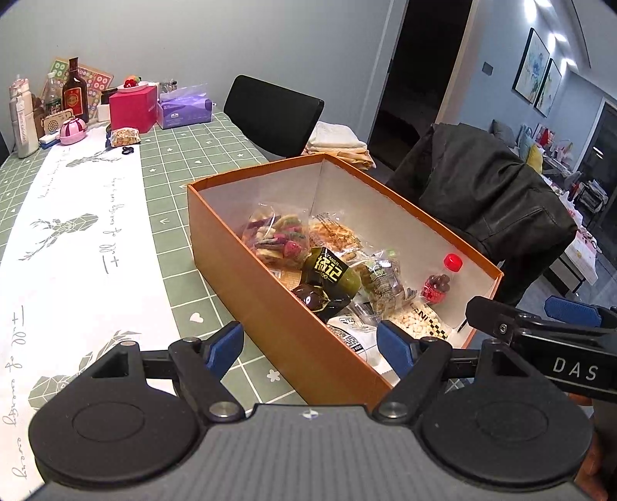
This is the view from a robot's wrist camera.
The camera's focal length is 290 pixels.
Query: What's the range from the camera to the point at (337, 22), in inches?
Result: Roughly 37.3in.
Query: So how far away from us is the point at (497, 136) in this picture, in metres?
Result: The point at (497, 136) sits about 2.198m away.
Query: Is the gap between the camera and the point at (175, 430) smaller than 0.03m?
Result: No
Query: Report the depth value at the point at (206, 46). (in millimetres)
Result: Roughly 794mm from the viewpoint.
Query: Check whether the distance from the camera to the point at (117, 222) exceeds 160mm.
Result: Yes
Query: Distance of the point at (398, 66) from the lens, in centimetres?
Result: 230.8cm or so.
